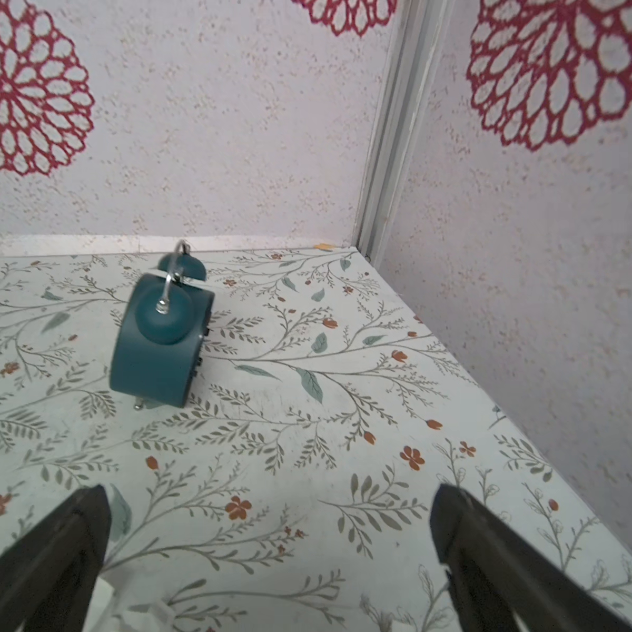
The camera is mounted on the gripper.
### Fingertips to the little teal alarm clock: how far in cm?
About 16.9 cm

